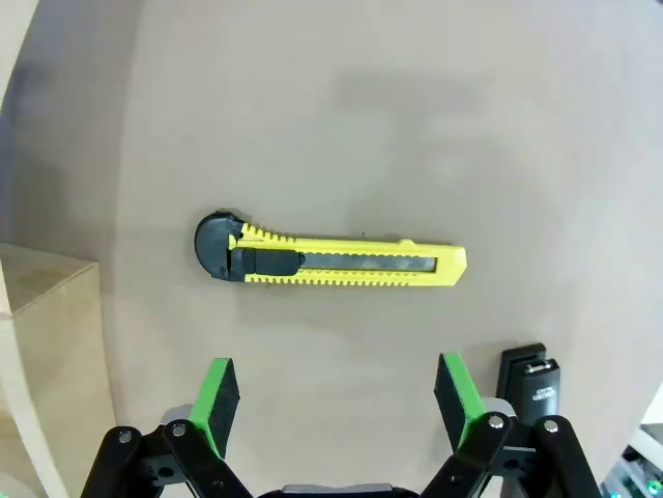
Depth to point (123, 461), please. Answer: Looks like 8.0 cm.
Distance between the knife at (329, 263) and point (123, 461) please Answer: Approximately 14.0 cm.
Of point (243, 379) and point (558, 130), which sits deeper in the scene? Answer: That would be point (243, 379).
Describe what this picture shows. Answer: A yellow and black utility knife lies on a plain light surface in front of a black gripper with green-lined fingers, with a pale wooden object at the left and a small black device at the right.
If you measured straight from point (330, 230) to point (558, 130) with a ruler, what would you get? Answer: 14.7 cm
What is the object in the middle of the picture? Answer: A yellow and black utility knife.
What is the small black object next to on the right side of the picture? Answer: It is next to the gripper's right finger.
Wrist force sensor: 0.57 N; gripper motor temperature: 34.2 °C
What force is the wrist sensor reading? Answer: 0.57 N
